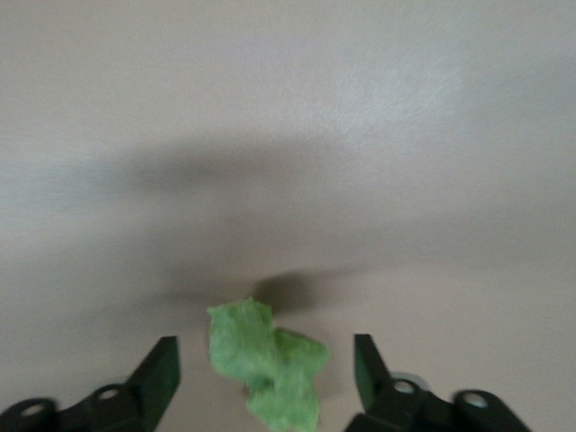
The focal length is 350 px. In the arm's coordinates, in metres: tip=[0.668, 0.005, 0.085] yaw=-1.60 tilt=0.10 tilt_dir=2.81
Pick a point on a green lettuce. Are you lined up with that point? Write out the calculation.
Green lettuce: pixel (270, 371)
Spot straight below the gripper: (277, 277)
Error right in the image ≈ -0.003 m
Error up in the image ≈ -0.053 m
Image right, in the arm's axes = (cos(yaw), sin(yaw)) = (cos(-1.60), sin(-1.60)) = (-0.029, -1.000)
Image up, in the arm's axes = (-sin(yaw), cos(yaw)) = (1.000, -0.029)
Move = error right · image right + error up · image up = -0.003 · (-0.029, -1.000) + (-0.053) · (1.000, -0.029) = (-0.053, 0.005) m
New position = tip + move = (0.668, 0.005) + (-0.053, 0.005) = (0.615, 0.010) m
Distance to move = √((-0.053)² + 0.005²) = 0.053 m
Lined up (within 0.02 m)? 0.053 ≥ 0.02, so no
